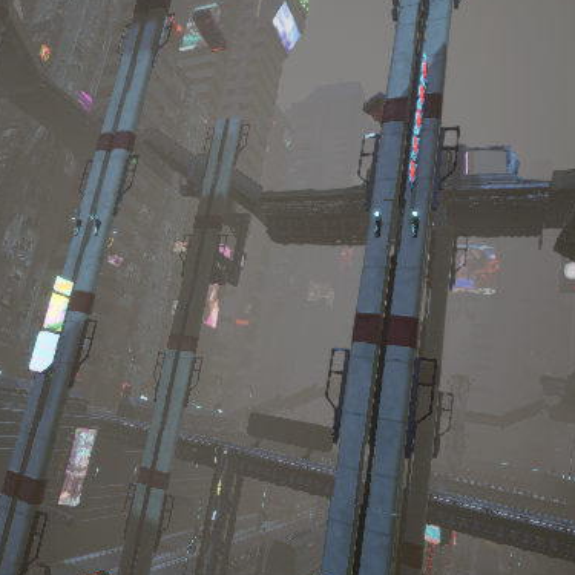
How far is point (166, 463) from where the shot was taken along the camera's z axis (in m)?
30.9

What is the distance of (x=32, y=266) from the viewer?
4919 cm

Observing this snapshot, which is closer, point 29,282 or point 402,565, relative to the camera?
point 402,565

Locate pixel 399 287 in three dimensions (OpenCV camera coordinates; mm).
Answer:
(3907, 31, 18198)

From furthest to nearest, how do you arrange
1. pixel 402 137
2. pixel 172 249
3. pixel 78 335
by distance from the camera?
1. pixel 172 249
2. pixel 78 335
3. pixel 402 137

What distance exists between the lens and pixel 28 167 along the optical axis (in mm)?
47190

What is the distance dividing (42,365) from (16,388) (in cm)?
1583

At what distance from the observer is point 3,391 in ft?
110

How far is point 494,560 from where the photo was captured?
78.3m

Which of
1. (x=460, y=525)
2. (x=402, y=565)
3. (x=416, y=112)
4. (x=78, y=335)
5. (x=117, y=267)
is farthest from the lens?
(x=117, y=267)

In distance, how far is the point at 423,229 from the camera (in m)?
18.6

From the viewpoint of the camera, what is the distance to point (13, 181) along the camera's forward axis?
153ft

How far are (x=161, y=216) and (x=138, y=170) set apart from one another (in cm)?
757

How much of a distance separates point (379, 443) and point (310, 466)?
19.1 m

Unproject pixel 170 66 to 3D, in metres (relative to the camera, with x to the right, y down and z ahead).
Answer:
(-15.88, -29.42, 64.96)

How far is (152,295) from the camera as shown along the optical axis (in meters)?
68.3

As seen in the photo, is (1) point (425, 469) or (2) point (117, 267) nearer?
(1) point (425, 469)

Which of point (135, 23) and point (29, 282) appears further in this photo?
point (29, 282)

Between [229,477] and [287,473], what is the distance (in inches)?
239

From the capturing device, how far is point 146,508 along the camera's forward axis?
3049 centimetres

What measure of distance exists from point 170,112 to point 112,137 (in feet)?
157

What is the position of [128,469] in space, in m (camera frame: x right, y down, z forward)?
(-15.87, 18.03, 46.49)

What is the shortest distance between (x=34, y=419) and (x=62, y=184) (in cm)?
3719
